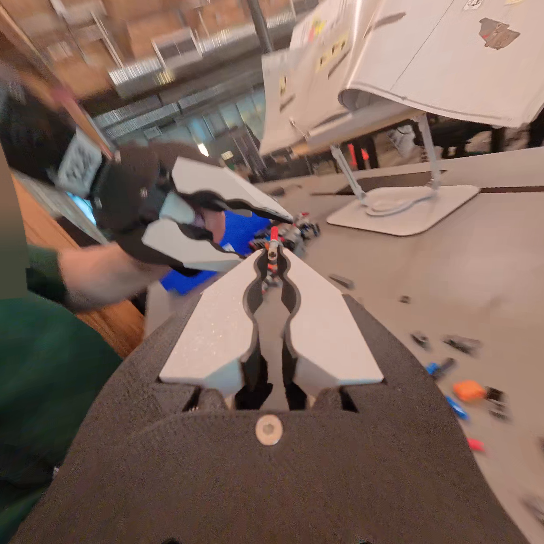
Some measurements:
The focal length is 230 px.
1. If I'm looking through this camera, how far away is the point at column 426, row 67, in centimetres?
26.5 cm.
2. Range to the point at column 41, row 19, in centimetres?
297.1 cm.
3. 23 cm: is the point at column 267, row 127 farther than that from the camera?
Yes.
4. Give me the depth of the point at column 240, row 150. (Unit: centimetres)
182.2 cm.
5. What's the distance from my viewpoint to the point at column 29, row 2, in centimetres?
272.9 cm.
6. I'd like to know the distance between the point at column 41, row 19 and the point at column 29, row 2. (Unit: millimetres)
269 mm.
